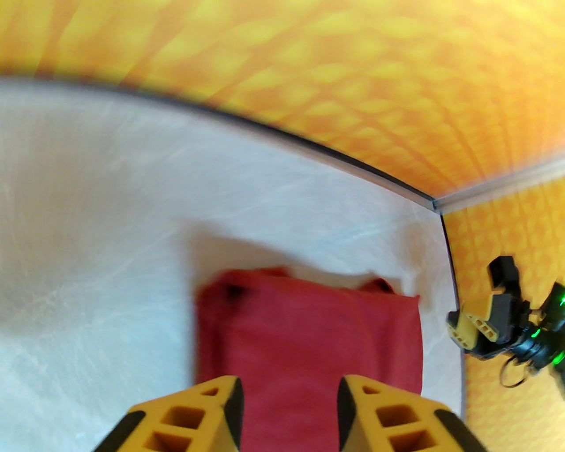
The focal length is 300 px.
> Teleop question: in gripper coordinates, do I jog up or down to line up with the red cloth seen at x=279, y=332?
down
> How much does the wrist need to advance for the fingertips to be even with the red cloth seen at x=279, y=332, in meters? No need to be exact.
0.08 m
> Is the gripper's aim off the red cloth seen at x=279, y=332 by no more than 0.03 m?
no
